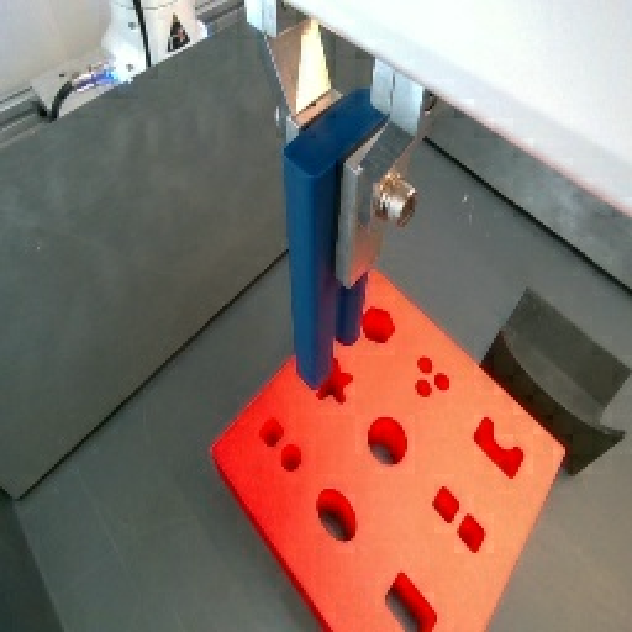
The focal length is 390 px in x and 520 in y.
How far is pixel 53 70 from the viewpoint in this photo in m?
0.69

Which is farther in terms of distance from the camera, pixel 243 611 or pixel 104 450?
pixel 104 450

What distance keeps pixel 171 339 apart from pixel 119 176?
137mm

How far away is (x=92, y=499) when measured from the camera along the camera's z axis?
0.36 m

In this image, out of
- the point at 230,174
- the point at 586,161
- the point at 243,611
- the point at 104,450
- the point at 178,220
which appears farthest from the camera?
the point at 230,174

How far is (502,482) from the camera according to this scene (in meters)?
0.33

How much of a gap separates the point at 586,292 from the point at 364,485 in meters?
0.38

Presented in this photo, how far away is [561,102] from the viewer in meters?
0.06

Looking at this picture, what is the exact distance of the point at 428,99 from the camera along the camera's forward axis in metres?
0.10

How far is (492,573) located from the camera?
0.30 meters

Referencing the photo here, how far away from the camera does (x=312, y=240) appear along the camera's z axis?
0.13 meters

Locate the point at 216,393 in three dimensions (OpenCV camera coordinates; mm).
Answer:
(-100, 61, 418)

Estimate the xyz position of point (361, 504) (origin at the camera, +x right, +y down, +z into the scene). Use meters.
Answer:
(0.044, 0.117, 0.322)

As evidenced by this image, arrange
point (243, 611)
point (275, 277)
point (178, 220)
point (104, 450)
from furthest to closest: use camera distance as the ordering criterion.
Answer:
point (275, 277)
point (178, 220)
point (104, 450)
point (243, 611)

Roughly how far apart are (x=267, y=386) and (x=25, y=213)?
9.67 inches

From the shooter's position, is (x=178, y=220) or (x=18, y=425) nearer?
(x=18, y=425)

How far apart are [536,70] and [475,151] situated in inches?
23.04

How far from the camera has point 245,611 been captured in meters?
0.33

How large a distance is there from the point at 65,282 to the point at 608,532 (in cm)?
54.4

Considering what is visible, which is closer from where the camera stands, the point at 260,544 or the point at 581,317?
the point at 260,544

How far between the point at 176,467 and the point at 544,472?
1.121 ft

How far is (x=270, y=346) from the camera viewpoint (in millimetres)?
445

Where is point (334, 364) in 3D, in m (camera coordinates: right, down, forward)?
(0.025, 0.033, 0.380)
